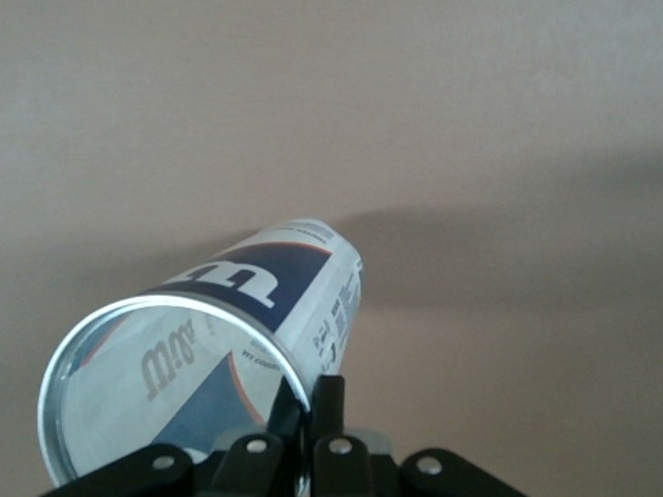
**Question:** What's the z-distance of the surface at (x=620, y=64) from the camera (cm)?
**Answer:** 36.9cm

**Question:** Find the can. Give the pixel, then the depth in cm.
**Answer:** (x=225, y=343), 23.0cm

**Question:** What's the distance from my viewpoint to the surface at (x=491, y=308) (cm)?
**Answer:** 40.6cm

